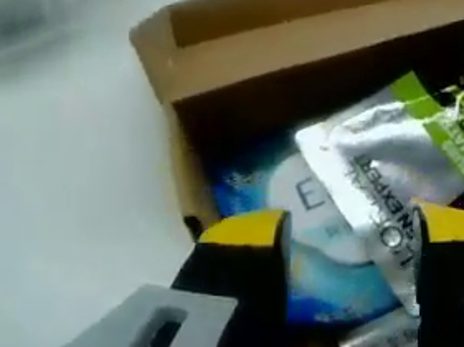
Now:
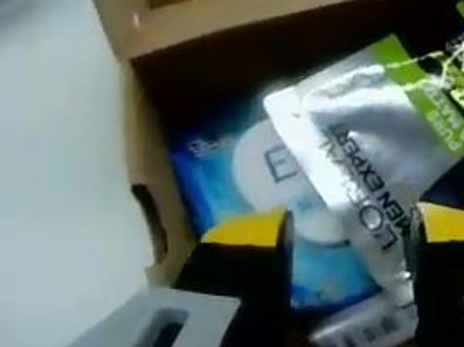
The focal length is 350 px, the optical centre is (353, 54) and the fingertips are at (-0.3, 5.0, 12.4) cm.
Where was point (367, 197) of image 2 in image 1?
[388, 219]
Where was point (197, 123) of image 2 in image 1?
[232, 157]
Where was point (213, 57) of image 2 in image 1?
[249, 99]
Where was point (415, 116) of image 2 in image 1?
[431, 146]
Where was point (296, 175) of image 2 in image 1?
[325, 204]
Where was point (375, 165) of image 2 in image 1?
[395, 190]
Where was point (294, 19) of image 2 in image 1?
[321, 60]
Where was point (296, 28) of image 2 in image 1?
[323, 71]
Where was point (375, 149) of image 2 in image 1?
[395, 176]
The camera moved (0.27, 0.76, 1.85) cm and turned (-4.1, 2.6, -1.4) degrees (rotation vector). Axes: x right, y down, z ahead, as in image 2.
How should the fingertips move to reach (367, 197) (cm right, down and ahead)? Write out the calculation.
Same point in image 1: (388, 219)
Lens distortion: too large to triangulate
Depth by eye: about 14.9 cm
Right of the camera: about 0.6 cm
Down from the camera: about 6.5 cm
Offset = (right, down, depth) - fingertips = (0.6, 6.5, 14.9) - (-0.3, 5.0, 12.4) = (0.9, 1.5, 2.5) cm
Would closing now pinch that exact spot? no
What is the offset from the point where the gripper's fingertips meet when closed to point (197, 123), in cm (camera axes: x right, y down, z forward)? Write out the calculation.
Same point in image 1: (232, 157)
Lens distortion: too large to triangulate
Depth by eye: about 16.7 cm
Right of the camera: about -8.1 cm
Down from the camera: about 3.6 cm
Offset = (right, down, depth) - fingertips = (-8.1, 3.6, 16.7) - (-0.3, 5.0, 12.4) = (-7.8, -1.4, 4.3) cm
Would closing now pinch that exact spot? no
